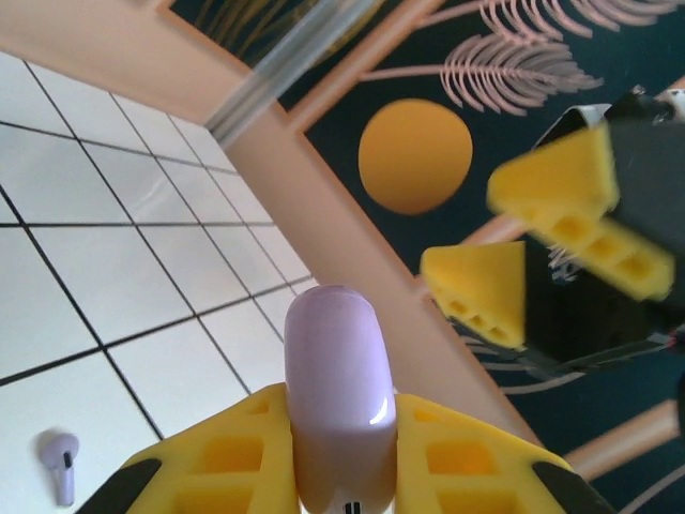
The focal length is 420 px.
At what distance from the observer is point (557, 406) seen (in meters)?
0.633

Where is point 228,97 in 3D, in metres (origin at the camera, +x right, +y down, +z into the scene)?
(-0.188, -0.271, 0.709)

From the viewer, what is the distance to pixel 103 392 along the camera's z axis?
252 mm

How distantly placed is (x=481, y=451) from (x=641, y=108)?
20.4cm

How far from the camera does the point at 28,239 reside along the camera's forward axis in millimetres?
277

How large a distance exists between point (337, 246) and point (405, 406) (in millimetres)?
631

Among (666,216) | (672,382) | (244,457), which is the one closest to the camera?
(244,457)

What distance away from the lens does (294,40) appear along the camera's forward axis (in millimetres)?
678

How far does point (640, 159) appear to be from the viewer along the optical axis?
0.133 m

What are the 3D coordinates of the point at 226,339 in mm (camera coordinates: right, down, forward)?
(-102, 72, 380)

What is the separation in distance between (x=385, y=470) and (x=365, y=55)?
70.9 cm

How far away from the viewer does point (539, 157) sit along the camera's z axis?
5.69 inches

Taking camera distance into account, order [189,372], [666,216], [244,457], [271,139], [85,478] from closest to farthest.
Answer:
1. [244,457]
2. [666,216]
3. [85,478]
4. [189,372]
5. [271,139]

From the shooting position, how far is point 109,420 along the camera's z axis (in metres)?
0.244

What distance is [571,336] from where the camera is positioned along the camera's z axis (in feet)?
0.672

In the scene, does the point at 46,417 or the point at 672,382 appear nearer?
the point at 46,417

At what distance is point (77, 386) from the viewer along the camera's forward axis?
0.794ft

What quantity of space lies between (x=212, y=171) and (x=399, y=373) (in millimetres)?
426

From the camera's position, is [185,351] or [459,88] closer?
[185,351]

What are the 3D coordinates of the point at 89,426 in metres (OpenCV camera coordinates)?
(-0.139, 0.093, 0.232)

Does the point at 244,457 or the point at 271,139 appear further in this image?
the point at 271,139

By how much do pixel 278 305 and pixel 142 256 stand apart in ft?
0.583

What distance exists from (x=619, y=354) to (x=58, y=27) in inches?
21.61
